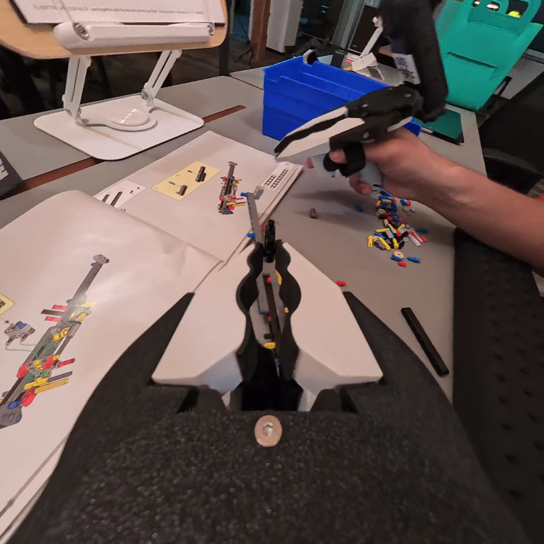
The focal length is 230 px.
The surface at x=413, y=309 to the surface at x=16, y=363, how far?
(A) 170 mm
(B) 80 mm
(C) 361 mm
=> C
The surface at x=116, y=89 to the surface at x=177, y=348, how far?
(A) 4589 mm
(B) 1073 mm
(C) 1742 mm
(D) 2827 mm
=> D
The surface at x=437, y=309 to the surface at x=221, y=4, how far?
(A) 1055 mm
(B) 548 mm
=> B
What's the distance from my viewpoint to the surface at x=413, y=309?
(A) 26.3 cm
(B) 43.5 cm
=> A
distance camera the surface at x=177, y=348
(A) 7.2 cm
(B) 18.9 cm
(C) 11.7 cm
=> A
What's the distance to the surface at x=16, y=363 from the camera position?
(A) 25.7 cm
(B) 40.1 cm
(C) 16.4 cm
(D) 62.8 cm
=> C
